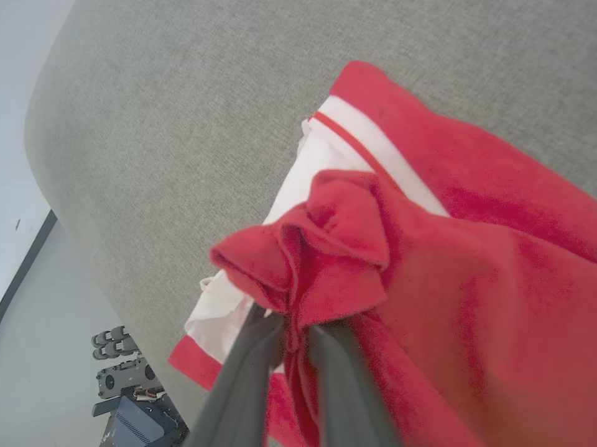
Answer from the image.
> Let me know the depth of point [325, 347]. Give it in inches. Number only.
2.9
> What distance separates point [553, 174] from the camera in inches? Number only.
4.5
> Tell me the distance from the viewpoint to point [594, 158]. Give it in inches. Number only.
4.5
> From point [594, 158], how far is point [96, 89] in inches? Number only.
14.5
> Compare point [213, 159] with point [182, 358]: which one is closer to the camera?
point [182, 358]
